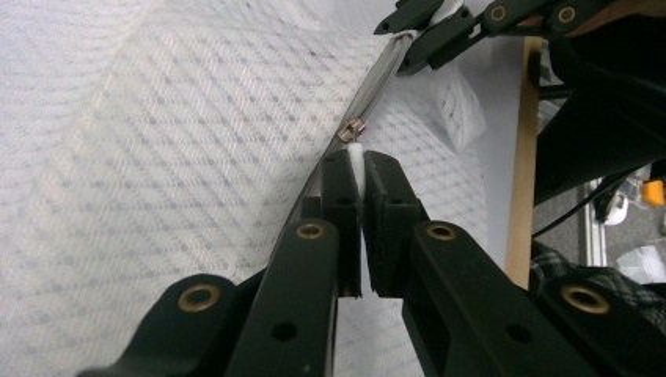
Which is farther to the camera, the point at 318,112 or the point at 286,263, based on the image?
the point at 318,112

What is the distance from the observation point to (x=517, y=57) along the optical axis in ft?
0.794

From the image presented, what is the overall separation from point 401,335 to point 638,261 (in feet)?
4.793

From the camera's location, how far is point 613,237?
1194 millimetres

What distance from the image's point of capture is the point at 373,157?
0.105 metres

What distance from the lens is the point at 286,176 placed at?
0.140m

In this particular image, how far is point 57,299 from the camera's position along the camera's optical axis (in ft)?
0.354

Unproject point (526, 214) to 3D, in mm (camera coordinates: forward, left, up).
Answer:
(194, -111, -15)

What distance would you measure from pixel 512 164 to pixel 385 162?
0.132m

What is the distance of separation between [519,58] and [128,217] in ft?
0.855

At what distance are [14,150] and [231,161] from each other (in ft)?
0.242

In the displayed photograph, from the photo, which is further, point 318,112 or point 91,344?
point 318,112

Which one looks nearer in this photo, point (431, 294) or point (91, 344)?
point (431, 294)

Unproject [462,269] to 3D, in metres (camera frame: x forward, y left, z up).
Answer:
(0.063, -0.024, -0.015)

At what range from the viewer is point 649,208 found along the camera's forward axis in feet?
4.264

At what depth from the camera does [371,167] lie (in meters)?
0.100

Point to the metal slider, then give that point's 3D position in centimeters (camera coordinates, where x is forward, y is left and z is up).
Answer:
(354, 129), at (14.4, -0.9, 2.5)

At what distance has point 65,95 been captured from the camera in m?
0.131
